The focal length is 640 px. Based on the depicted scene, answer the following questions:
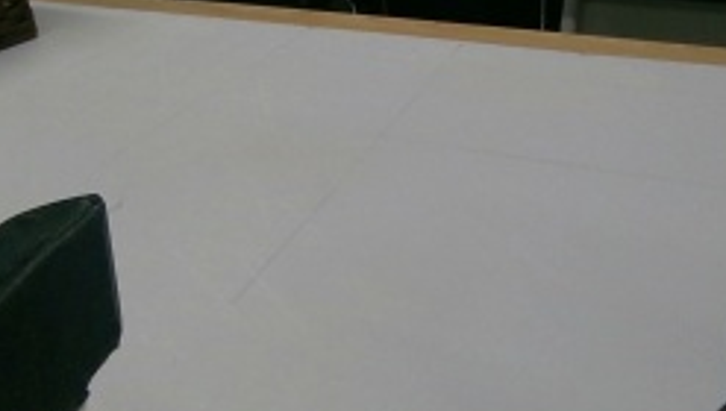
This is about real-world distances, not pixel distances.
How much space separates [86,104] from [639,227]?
0.31 meters

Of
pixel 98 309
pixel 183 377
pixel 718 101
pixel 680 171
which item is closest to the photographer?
pixel 98 309

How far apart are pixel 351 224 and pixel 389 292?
1.71 inches

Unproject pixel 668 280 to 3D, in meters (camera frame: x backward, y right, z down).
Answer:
(-0.213, 0.103, 0.025)

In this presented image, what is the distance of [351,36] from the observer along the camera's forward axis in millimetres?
457

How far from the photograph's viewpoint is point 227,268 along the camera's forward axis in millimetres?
234

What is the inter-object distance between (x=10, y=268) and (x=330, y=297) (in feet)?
0.50

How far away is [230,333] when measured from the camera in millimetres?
206

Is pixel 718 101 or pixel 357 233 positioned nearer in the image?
pixel 357 233

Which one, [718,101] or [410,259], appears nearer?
[410,259]

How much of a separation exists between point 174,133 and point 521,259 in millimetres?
198

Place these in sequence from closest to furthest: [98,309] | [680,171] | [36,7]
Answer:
[98,309]
[680,171]
[36,7]

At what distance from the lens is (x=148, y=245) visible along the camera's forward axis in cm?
25.0

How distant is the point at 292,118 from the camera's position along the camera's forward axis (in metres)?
0.34

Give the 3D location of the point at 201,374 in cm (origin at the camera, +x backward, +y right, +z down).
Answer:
(-19.2, -4.8, 5.0)

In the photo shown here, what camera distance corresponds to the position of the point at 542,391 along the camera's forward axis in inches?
7.02

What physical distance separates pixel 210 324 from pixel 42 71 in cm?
30.1

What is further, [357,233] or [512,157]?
[512,157]

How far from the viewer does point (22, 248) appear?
74 mm

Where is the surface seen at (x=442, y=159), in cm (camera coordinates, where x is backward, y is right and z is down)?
(-29.4, 3.7, -2.1)

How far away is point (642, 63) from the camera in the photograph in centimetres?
38.7

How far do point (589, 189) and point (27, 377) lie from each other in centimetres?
23.5

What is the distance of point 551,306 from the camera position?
207mm
